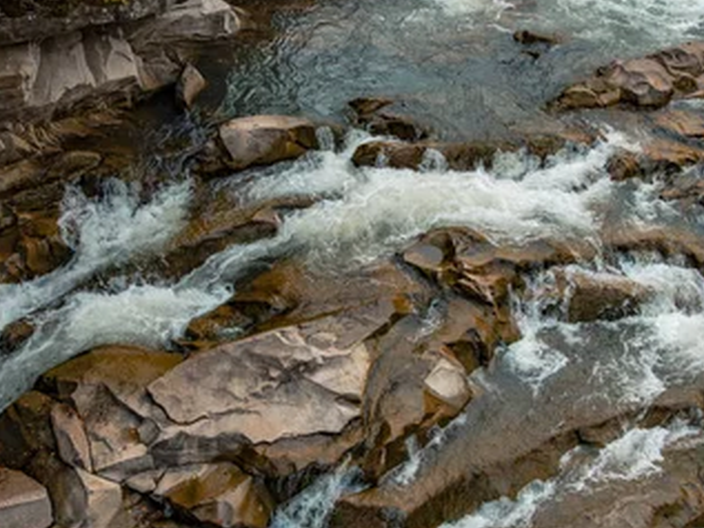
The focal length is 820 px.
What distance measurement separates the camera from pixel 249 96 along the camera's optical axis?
58.8 ft

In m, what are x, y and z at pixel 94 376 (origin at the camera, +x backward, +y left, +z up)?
(-11.15, 3.58, -1.56)

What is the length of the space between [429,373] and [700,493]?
380cm

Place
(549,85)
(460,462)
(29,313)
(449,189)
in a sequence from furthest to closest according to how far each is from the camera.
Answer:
(549,85) → (449,189) → (29,313) → (460,462)

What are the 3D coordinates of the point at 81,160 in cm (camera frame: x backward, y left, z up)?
(-1517, 509, 194)

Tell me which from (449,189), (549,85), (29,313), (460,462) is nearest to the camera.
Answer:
(460,462)

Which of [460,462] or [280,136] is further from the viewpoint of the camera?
[280,136]

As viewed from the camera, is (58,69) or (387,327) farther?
(58,69)

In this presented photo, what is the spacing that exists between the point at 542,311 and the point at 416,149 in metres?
4.51

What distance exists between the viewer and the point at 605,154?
54.3 feet

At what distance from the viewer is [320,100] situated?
17947 mm

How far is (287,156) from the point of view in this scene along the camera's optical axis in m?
16.2

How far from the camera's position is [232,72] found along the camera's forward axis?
1858 centimetres

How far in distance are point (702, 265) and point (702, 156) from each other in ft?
11.9

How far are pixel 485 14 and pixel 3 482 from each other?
1703 centimetres

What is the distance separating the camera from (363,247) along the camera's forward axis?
14069 millimetres

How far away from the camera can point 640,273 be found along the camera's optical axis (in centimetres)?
1400

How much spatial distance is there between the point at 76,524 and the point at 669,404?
26.9 ft

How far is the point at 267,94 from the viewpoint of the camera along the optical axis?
18.0 m

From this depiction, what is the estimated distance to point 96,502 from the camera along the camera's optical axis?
1001 centimetres

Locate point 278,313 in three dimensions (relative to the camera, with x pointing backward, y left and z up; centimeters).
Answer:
(-1256, 114, -78)

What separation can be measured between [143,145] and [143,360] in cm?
609

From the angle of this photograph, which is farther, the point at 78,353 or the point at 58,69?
the point at 58,69
